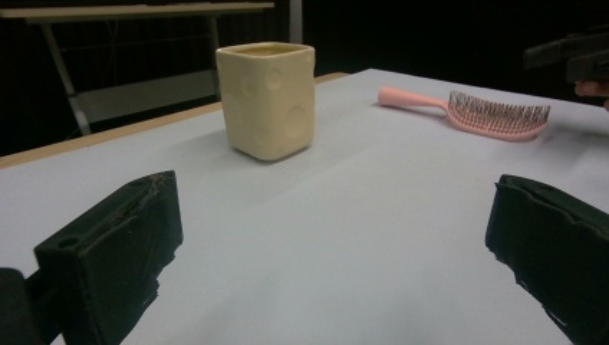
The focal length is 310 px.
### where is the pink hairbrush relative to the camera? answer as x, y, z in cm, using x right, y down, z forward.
[24.8, -8.0, 42.1]

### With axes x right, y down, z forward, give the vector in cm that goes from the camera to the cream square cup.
[-3.6, -6.8, 29.6]

